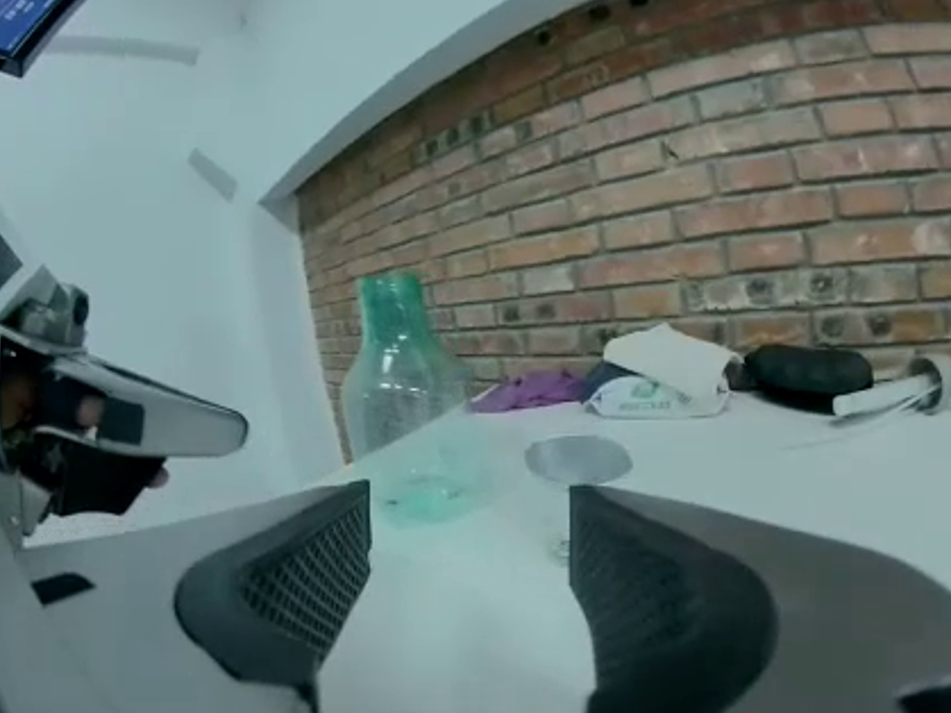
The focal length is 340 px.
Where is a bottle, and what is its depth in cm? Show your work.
Position in the image: (398, 378)
Opposite edges: (341, 401), (468, 394)
Apparent span = √((468 - 341)² + (401 - 394)²) = 127 px
True span ≈ 12.1 cm
Distance = focal length · true span / apparent span = 340 · 12.1 / 127 = 32.4 cm
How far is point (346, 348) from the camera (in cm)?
114.6
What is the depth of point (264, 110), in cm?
103.4
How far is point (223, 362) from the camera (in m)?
1.081
